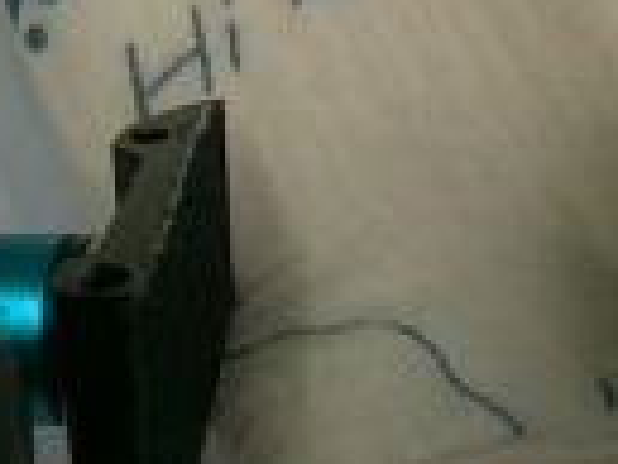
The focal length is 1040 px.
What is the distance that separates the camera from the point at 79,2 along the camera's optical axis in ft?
0.37

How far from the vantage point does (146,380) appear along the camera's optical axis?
0.229ft

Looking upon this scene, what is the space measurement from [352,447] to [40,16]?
2.23 inches

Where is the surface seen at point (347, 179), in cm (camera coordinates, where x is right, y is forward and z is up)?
(0.4, 10.6, 0.6)

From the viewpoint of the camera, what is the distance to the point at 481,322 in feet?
0.32

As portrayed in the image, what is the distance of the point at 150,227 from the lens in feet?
0.25

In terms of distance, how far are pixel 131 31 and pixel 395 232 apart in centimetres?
3.7

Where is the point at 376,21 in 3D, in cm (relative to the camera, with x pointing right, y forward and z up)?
(0.8, 11.6, 2.4)

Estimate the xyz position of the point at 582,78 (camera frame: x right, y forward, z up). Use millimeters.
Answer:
(30, 111, 17)

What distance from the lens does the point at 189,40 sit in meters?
0.11

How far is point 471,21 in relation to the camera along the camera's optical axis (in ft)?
0.38

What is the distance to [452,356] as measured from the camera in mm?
97

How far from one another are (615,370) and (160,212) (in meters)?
0.04

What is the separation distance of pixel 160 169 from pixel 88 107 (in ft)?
0.08

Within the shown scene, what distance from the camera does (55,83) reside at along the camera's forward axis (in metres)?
0.11

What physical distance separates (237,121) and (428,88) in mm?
21

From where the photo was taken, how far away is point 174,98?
0.358 ft
